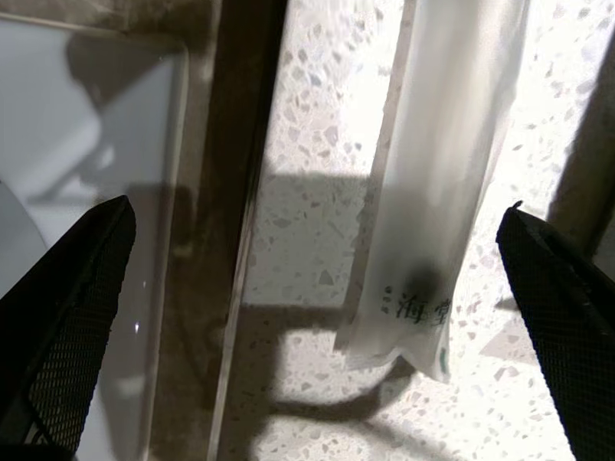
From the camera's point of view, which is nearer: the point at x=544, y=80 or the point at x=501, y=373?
The point at x=544, y=80 is nearer the lens.
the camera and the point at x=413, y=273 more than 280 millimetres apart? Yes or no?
no
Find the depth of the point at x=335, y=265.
176 millimetres, roughly.
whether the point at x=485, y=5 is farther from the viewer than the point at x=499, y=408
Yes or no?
no
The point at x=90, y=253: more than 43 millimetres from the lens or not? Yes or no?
yes
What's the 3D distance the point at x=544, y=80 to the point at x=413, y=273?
Close to 70 millimetres.
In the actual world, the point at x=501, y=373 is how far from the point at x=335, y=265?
My estimate is 76 millimetres.
